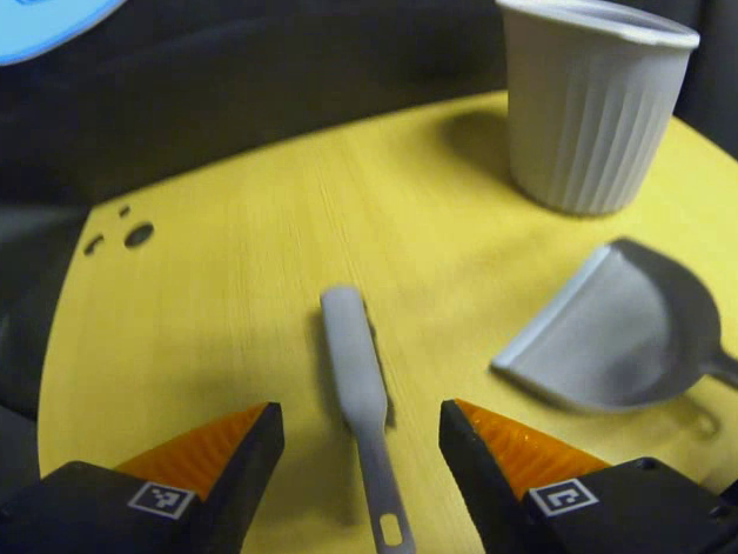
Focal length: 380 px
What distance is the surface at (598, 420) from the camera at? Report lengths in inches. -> 8.8 inches
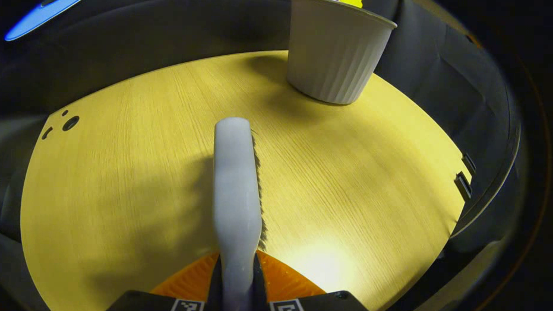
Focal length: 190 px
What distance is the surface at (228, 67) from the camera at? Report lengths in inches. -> 14.5 inches
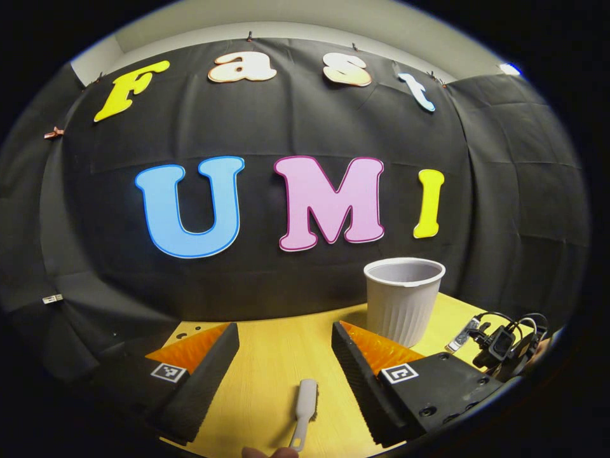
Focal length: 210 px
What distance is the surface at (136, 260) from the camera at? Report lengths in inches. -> 18.0 inches
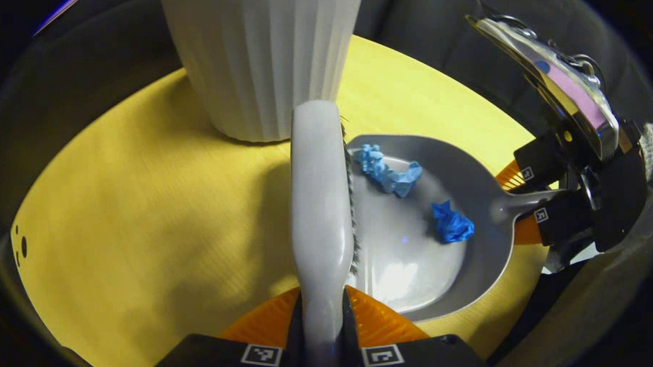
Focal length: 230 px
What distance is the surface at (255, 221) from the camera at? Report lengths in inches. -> 9.1 inches
